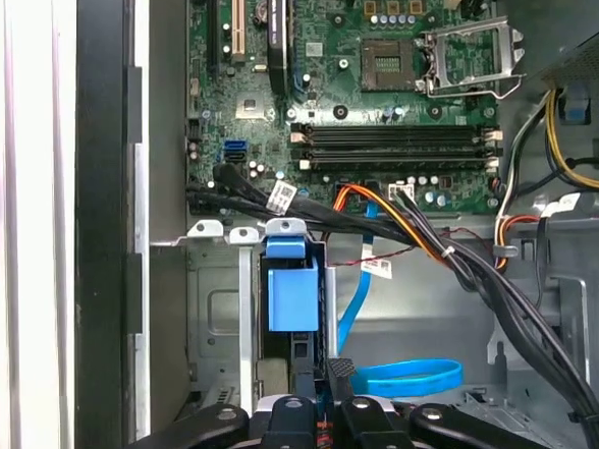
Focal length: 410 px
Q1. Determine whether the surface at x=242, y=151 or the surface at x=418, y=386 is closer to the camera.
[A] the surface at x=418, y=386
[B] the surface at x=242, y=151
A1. A

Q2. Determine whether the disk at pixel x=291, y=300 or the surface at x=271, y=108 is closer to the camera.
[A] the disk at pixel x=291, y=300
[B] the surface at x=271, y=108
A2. A

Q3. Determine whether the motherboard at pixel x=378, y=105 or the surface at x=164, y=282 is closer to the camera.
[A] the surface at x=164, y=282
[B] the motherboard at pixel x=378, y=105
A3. A

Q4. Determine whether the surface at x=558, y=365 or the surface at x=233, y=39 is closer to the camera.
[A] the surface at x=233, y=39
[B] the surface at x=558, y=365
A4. B

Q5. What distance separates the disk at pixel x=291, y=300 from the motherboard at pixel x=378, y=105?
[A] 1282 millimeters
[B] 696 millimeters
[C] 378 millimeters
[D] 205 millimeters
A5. D

